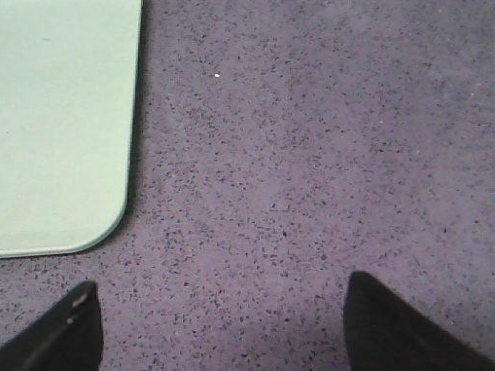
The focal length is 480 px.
Gripper needs to face the green tray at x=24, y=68. What's the shift across and up/down, in cm?
left: 16.4cm / up: 1.9cm
From this vantage point, how far off is the green tray, in cm?
around 39.3cm
